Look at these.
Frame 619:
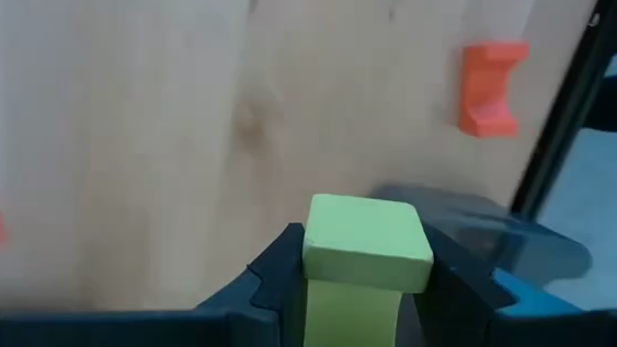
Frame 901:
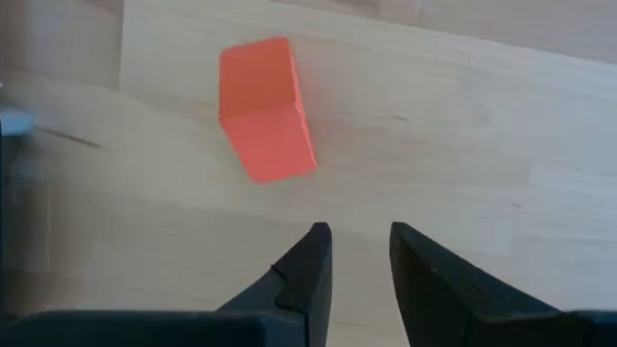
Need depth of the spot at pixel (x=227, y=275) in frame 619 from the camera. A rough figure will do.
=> 11 in
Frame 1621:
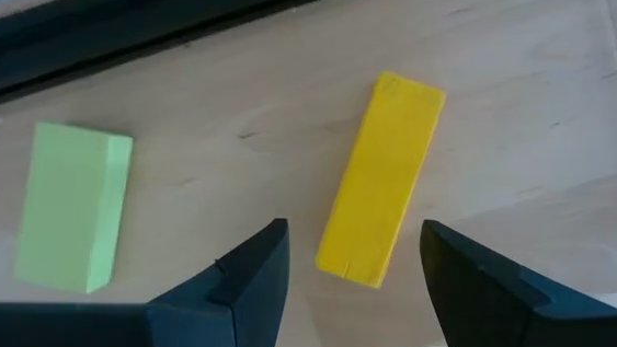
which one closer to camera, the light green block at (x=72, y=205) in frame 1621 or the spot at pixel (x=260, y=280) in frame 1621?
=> The spot at pixel (x=260, y=280) in frame 1621
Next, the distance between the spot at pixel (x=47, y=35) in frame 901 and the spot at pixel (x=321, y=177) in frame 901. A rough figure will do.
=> 5 in
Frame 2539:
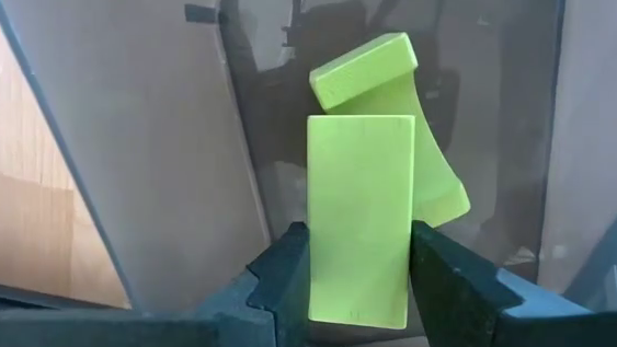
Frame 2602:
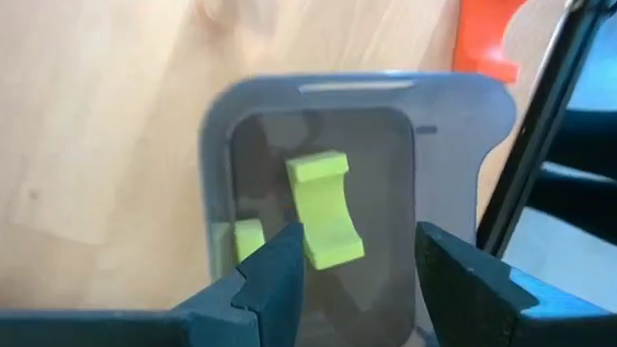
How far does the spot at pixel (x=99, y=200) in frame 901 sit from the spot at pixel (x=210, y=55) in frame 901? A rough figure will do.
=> 3 in
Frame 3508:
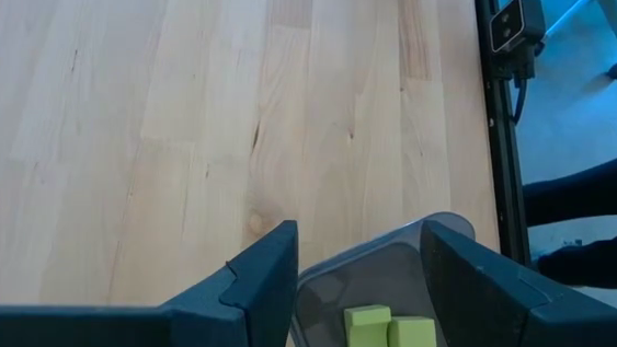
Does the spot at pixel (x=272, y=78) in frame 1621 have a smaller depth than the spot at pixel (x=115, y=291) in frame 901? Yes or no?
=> Yes
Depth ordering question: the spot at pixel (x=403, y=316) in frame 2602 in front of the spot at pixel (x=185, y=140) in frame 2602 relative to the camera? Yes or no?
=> No
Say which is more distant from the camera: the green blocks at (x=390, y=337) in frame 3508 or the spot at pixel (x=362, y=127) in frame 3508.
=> The spot at pixel (x=362, y=127) in frame 3508
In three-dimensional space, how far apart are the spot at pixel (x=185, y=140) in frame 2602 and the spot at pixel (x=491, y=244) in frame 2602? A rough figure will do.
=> 9 in
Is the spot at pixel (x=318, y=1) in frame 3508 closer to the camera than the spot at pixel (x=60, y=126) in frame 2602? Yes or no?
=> No
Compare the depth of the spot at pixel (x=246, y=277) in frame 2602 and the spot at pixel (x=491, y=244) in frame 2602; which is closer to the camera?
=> The spot at pixel (x=246, y=277) in frame 2602
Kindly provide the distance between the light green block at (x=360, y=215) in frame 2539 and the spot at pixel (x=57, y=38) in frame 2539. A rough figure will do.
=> 5 in
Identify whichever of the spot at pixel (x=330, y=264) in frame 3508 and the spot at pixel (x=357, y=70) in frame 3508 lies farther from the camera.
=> The spot at pixel (x=357, y=70) in frame 3508
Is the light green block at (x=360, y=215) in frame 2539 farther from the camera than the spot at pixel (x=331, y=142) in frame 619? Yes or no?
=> No
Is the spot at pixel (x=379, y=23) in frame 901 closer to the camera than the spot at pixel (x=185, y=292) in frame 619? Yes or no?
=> Yes
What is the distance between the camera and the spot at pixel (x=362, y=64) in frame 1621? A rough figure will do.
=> 5 in
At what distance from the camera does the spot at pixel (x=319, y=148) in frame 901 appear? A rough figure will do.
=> 6 in
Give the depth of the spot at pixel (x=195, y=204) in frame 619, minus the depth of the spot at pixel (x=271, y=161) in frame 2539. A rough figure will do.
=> 5 in
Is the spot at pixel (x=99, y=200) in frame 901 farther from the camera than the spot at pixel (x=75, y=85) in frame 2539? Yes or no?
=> Yes
